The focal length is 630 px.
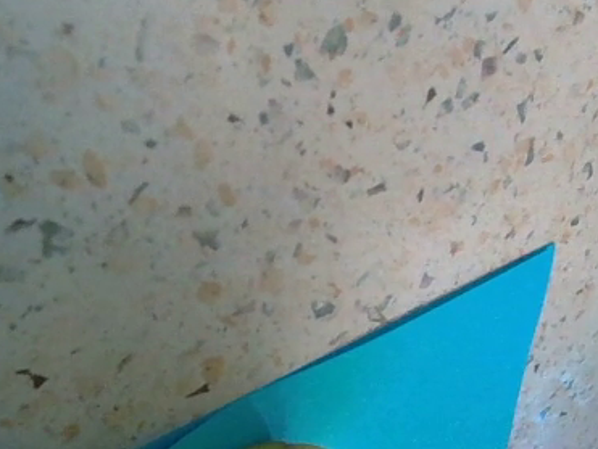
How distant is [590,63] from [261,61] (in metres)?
0.066

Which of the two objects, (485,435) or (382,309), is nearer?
(382,309)

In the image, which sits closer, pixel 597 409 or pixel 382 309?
pixel 382 309

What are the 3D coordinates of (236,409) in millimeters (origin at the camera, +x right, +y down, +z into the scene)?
(-8, 24, 81)

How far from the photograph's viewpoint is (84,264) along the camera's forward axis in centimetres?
6.0

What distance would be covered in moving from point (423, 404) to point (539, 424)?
0.056 m

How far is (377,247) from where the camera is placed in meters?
0.088

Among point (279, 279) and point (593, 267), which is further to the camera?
point (593, 267)

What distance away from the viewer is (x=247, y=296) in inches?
2.97

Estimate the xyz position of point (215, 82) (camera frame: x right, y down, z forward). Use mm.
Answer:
(-8, -14, 62)

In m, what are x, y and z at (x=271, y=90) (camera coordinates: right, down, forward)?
(-0.003, -0.014, 0.067)

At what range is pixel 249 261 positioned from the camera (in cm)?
7.4

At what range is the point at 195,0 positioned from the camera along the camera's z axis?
58mm

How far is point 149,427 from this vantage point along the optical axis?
7.3 cm

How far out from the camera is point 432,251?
0.317ft

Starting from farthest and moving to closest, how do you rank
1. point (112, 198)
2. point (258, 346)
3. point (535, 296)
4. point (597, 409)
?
point (597, 409), point (535, 296), point (258, 346), point (112, 198)

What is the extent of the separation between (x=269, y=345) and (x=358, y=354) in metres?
0.018

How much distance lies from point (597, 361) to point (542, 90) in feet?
0.299

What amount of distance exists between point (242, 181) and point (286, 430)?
0.133 ft

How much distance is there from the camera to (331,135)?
0.245ft

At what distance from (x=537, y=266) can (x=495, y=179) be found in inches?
1.12

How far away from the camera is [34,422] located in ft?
0.207

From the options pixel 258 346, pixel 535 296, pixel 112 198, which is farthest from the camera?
pixel 535 296
